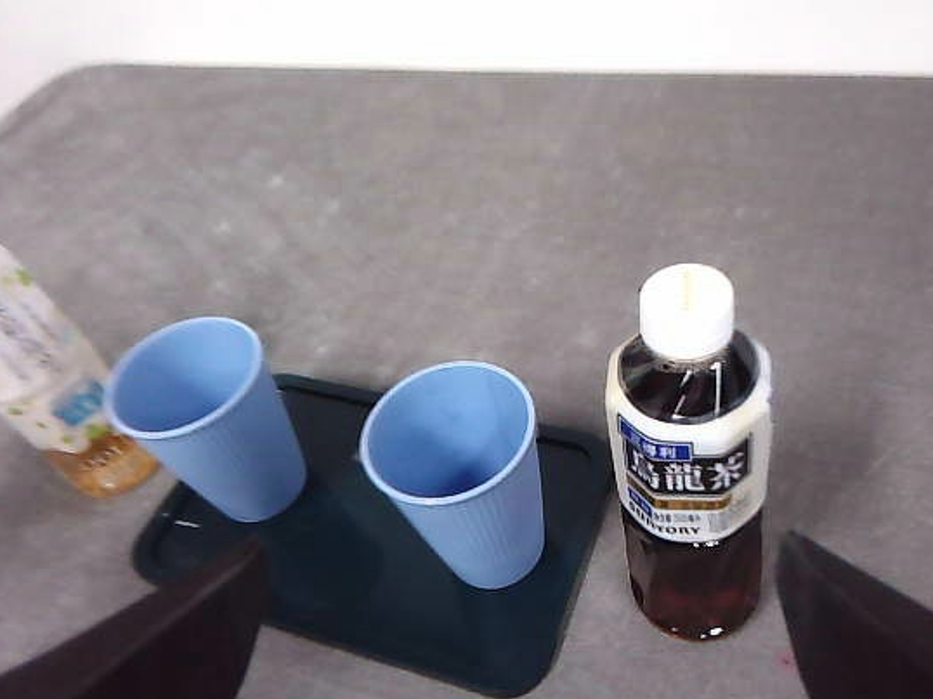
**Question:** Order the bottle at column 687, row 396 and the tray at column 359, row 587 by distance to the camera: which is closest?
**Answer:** The bottle

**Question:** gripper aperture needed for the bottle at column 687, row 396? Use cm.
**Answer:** 5.7 cm

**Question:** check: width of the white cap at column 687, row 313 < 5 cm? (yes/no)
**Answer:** Yes

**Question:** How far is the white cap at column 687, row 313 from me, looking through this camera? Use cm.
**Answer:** 25.3 cm

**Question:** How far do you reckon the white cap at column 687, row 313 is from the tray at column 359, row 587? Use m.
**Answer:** 0.268 m

